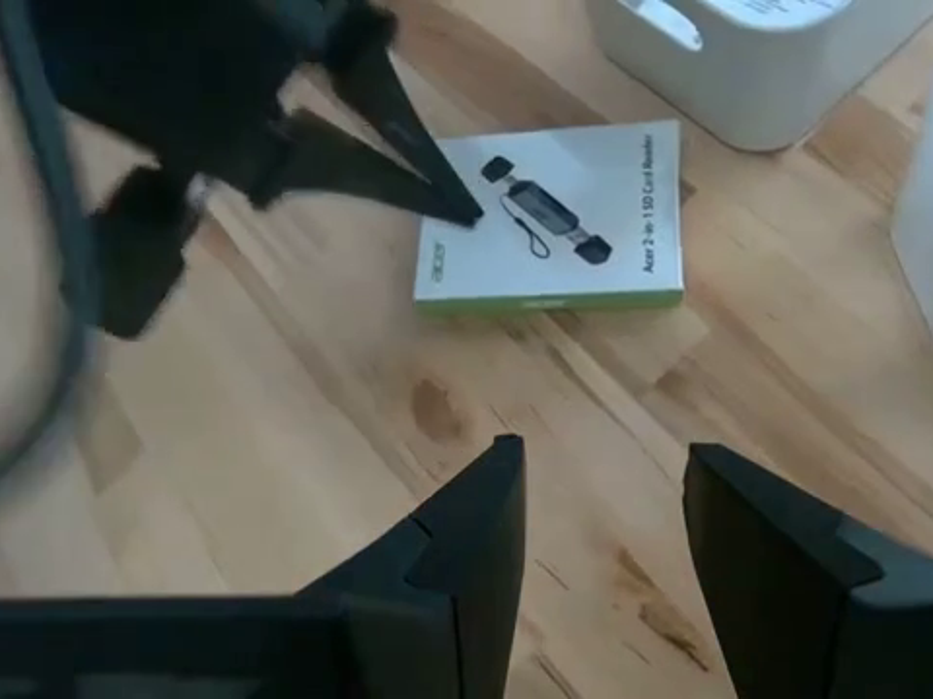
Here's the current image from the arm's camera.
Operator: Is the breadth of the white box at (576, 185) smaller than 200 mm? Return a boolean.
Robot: true
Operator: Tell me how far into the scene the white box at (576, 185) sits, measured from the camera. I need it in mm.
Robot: about 280 mm
